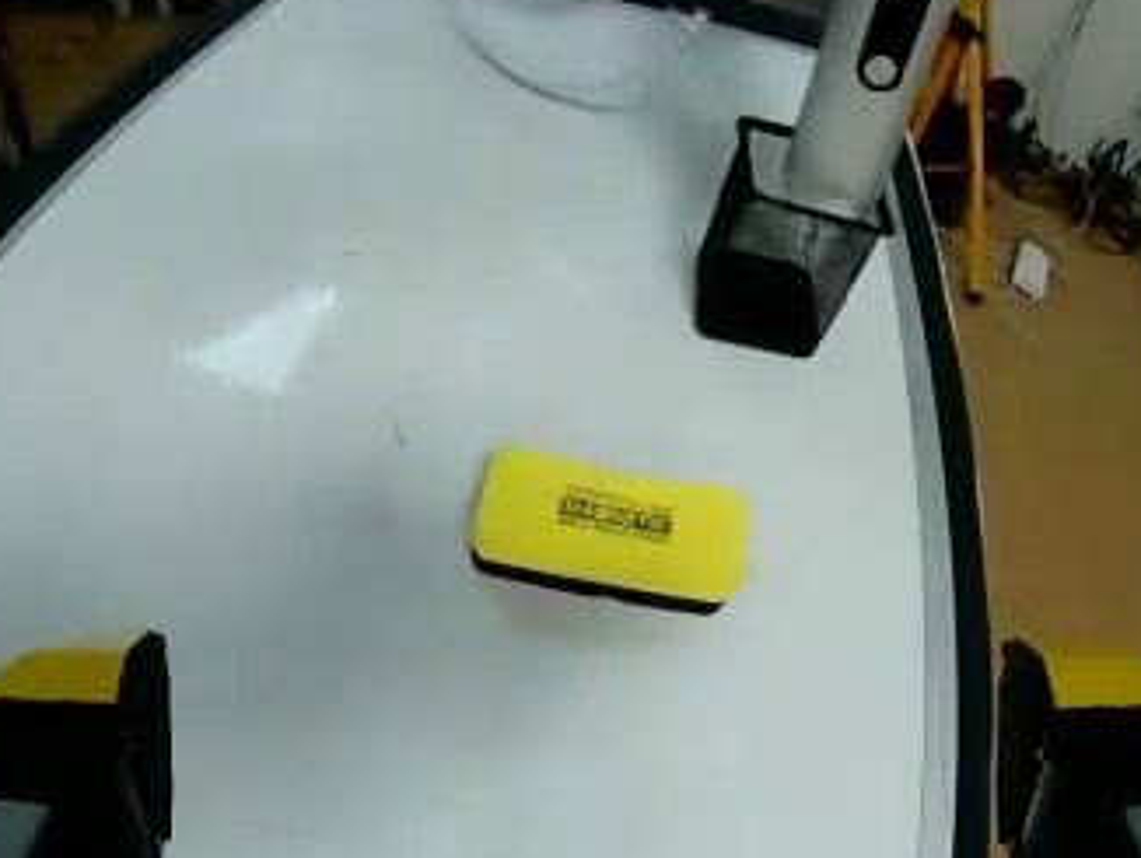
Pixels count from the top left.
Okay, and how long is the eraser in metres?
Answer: 0.110 m
